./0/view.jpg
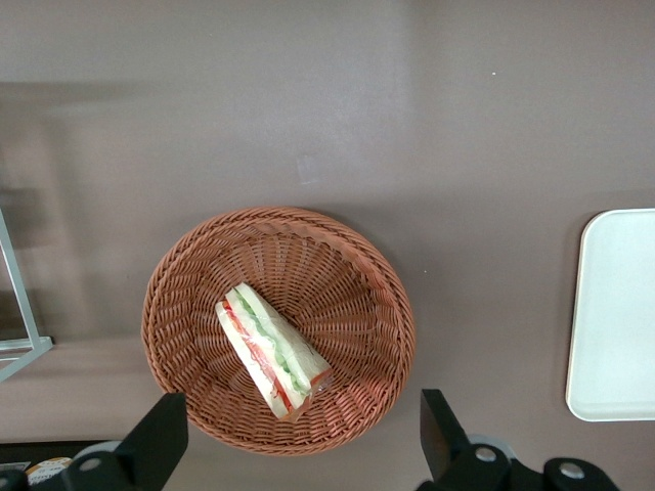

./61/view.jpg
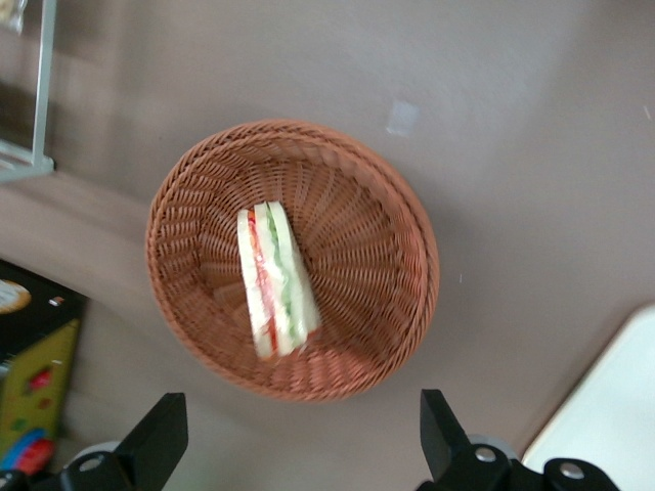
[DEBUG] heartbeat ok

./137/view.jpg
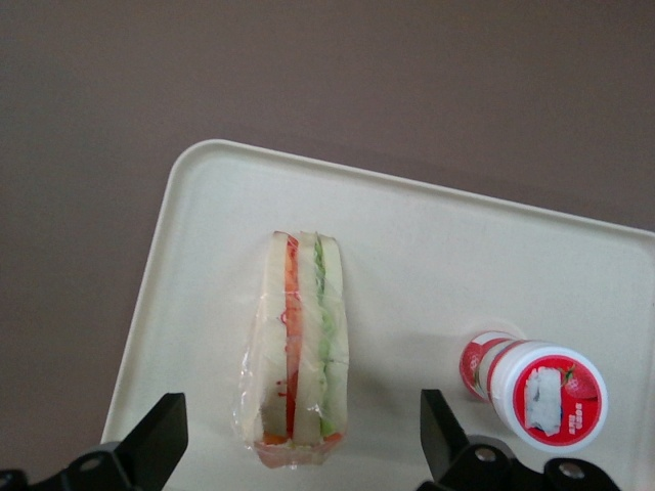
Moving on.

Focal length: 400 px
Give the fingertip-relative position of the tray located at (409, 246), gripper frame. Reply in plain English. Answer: I'd say 0.070 metres to the right, 0.035 metres up and 0.129 metres forward.
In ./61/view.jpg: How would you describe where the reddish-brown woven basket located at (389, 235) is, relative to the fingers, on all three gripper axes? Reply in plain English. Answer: The fingertips need to go 0.074 metres to the right, 0.027 metres up and 0.249 metres forward.
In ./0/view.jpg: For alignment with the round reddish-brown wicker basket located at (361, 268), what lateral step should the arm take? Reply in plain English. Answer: Around 0.046 metres to the right.
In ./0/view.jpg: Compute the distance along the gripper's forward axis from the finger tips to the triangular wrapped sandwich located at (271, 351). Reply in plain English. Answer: The triangular wrapped sandwich located at (271, 351): 0.213 metres.
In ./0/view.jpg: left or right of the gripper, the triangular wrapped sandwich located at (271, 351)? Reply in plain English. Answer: From what I can see, left.
